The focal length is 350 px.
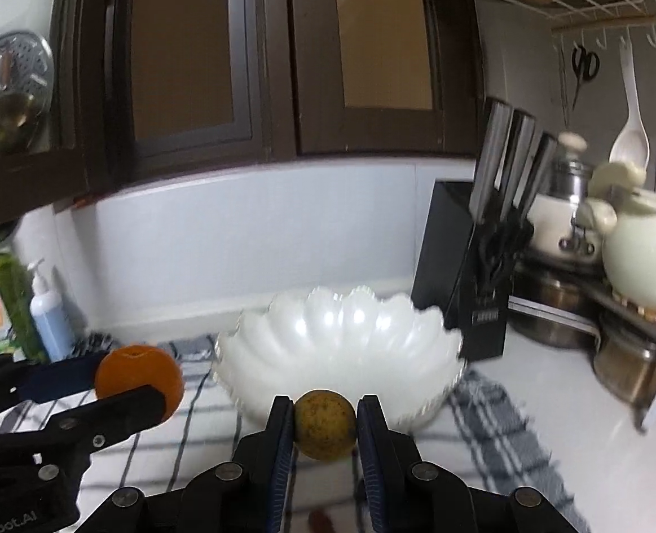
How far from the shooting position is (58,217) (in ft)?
1.44

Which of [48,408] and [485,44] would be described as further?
[485,44]

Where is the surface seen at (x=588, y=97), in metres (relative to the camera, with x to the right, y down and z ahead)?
(0.400, -0.280, 0.382)

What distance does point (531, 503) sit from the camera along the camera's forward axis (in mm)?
56

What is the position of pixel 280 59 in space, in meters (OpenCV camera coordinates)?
(-0.076, -0.344, 0.497)

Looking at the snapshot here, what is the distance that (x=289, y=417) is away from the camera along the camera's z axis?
10.4cm

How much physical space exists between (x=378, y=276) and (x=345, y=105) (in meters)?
0.30

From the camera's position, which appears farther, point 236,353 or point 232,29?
point 232,29

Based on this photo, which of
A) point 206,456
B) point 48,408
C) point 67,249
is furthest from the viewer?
point 67,249

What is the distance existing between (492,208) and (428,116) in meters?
0.30

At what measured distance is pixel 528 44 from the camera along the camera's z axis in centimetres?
46.2

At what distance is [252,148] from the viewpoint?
1.992 ft

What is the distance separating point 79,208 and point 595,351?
0.81 m

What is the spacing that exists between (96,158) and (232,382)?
40.5 cm

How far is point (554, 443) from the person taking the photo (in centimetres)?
27.7

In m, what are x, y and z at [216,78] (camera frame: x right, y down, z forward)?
(-0.204, -0.359, 0.561)

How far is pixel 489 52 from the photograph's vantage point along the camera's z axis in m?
0.52

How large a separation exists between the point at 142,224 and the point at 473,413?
0.52m

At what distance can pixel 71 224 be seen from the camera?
446 mm

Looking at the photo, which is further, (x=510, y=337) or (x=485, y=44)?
(x=485, y=44)

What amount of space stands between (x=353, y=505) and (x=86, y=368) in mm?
237

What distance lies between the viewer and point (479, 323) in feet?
1.37

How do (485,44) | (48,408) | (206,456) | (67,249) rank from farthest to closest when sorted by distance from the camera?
(485,44), (67,249), (48,408), (206,456)
